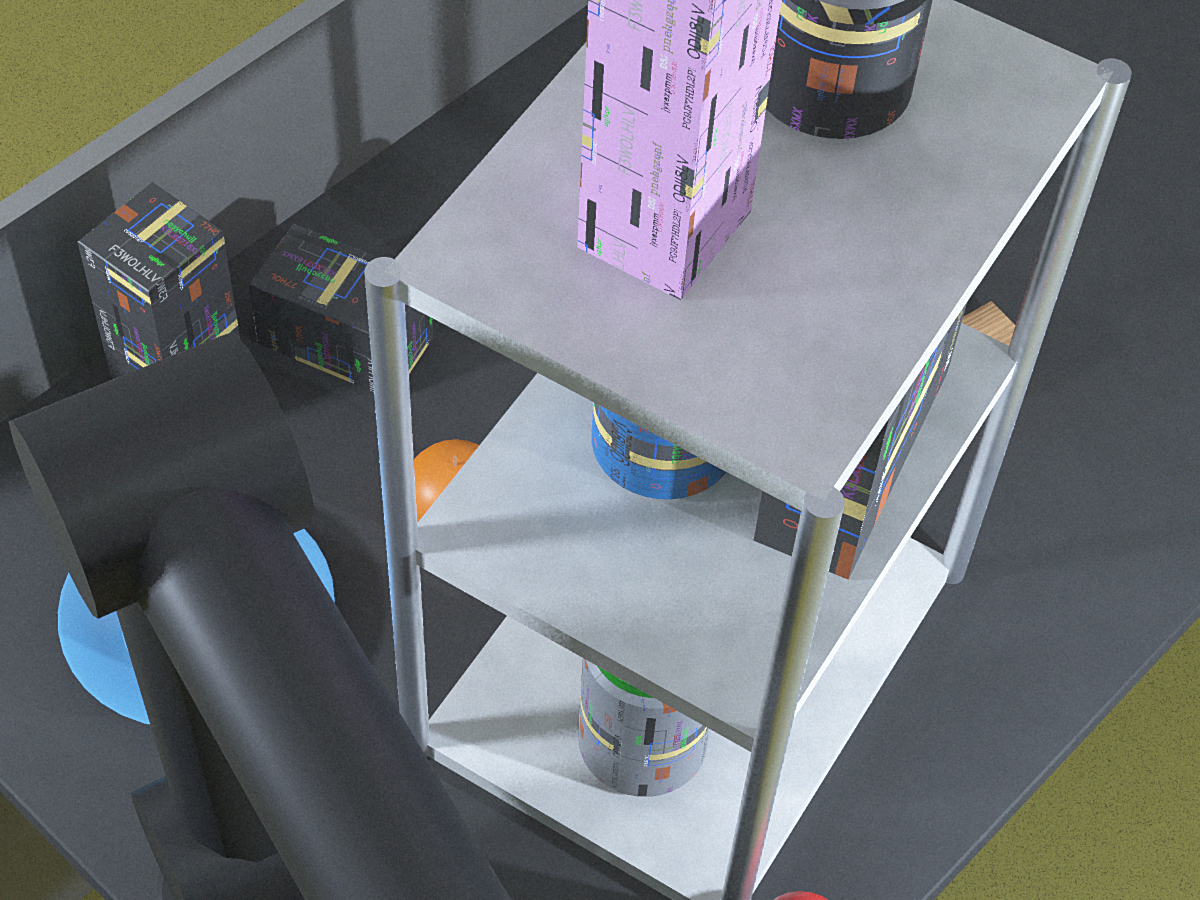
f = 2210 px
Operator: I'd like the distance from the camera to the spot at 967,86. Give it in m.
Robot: 1.19 metres
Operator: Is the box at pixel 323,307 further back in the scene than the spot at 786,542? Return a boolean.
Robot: true
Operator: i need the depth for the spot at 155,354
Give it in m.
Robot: 1.57 metres
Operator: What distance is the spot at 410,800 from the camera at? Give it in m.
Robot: 0.98 metres
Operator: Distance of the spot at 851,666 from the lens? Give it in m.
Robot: 1.56 metres
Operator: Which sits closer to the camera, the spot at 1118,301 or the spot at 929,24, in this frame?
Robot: the spot at 929,24
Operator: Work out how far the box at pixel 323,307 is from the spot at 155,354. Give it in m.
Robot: 0.14 metres
